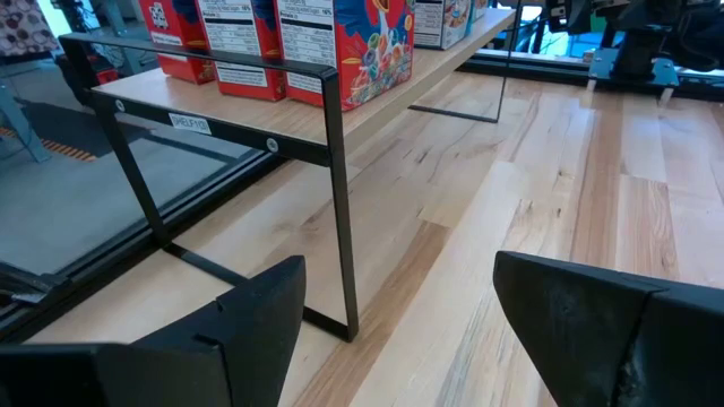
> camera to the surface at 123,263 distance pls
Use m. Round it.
0.31 m
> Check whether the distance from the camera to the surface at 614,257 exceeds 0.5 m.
No
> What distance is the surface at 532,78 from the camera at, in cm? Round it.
68 cm
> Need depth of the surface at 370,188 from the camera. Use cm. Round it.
41 cm
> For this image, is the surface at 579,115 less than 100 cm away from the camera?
Yes
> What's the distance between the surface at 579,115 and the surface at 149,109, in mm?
550 mm
